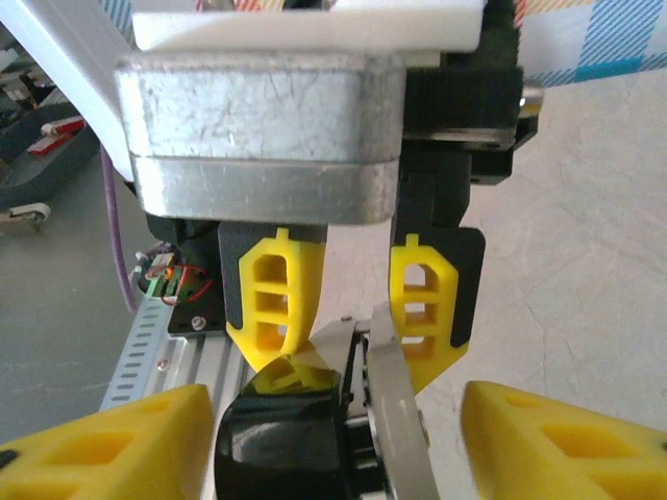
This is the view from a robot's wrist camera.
is the spot at (51, 235) behind the scuffed silver block at (262, 136) depth-wise
yes
From this vantage point, how far off is the spot at (97, 94)?
29.0 centimetres
How far back from the lens is the spot at (637, 288)?
34.4 centimetres
Hey, which is nearer the camera, the spot at (383, 278) or the spot at (205, 204)?
the spot at (205, 204)
The spot at (636, 50) is how far from the camera?
57.9 centimetres
